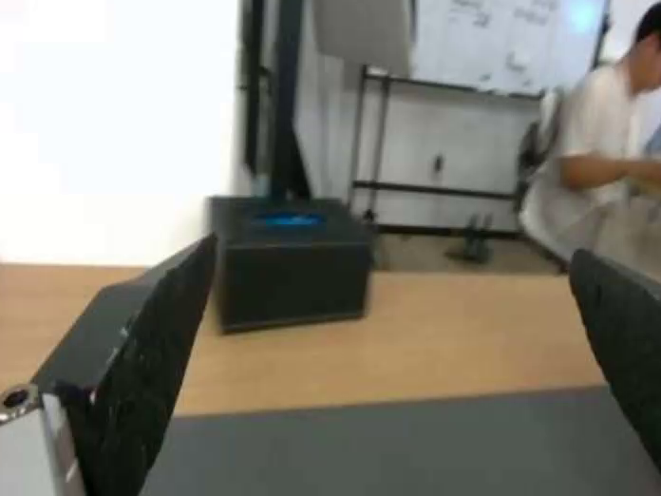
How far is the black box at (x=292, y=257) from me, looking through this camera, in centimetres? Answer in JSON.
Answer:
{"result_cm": 57.1}
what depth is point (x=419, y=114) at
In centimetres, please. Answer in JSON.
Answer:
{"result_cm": 324.8}
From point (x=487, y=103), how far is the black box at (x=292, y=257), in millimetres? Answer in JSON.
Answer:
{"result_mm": 3094}
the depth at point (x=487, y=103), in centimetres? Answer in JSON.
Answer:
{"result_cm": 331.3}
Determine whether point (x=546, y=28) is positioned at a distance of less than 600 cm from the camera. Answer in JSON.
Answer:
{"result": true}
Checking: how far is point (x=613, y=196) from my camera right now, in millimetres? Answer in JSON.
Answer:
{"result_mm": 1852}
